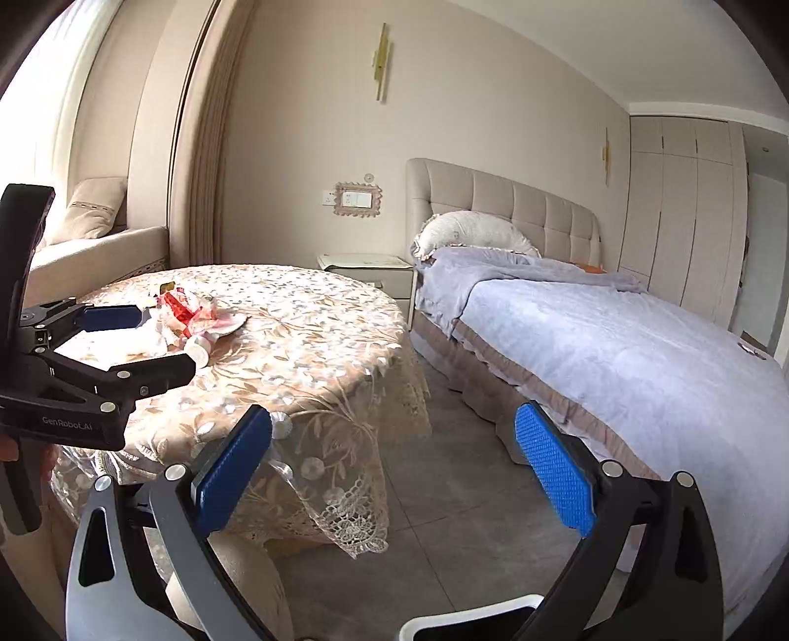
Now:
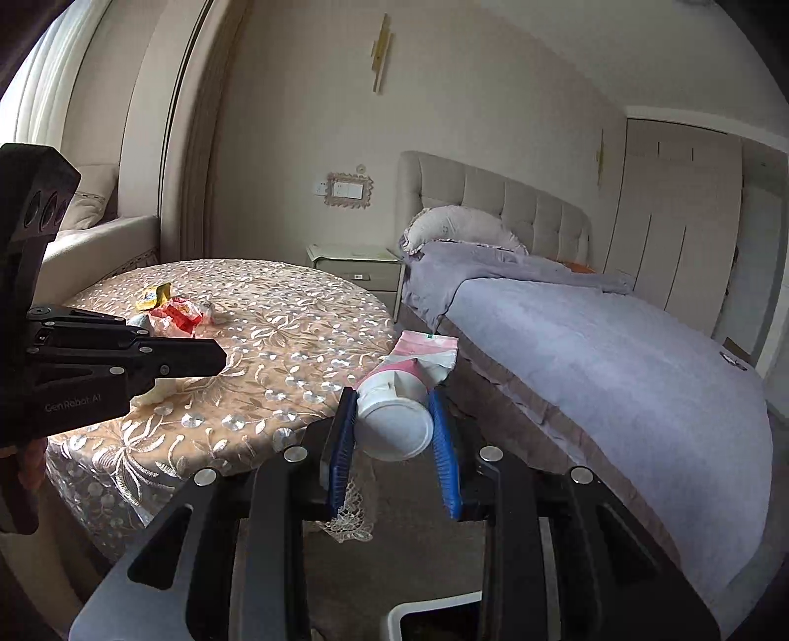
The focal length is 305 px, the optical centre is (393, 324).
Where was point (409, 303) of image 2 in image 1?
[423, 309]
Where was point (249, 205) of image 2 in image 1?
[258, 217]
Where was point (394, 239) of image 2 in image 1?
[405, 246]
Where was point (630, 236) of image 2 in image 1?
[641, 235]
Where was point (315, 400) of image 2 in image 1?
[315, 384]
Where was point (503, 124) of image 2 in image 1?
[507, 128]
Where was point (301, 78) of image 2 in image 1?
[304, 90]
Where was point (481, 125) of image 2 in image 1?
[486, 130]
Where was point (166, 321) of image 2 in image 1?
[164, 309]
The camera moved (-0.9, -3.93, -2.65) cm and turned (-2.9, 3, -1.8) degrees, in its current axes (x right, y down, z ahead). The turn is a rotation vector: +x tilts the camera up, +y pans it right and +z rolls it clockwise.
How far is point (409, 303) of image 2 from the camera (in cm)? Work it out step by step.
Match in image 1: (423, 309)
Lens distortion: small
With the camera's turn undone = (423, 309) rotated by (2.9, -3, 1.8) degrees = (408, 294)
Parallax in y = 294 - 303 = -9 px, too small to triangulate
Depth by eye: about 149.5 cm
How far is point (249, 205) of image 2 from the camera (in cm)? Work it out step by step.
Match in image 1: (258, 217)
Lens distortion: too large to triangulate
Depth by eye: about 145.0 cm
